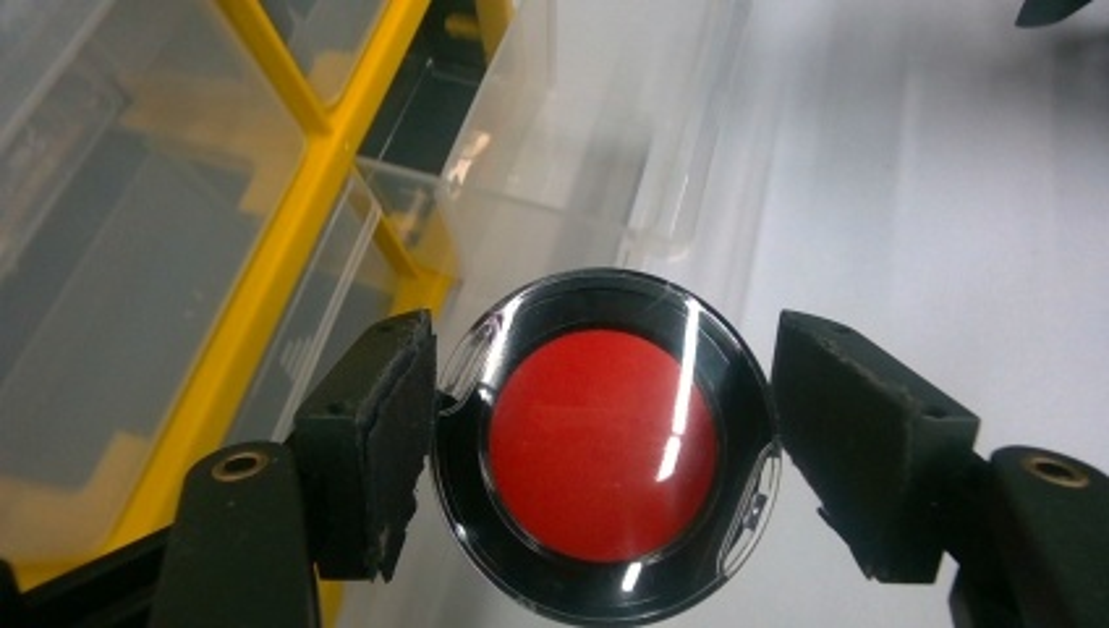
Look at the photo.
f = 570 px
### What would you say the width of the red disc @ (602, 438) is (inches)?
1.3 in

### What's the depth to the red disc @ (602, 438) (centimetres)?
8.6 cm

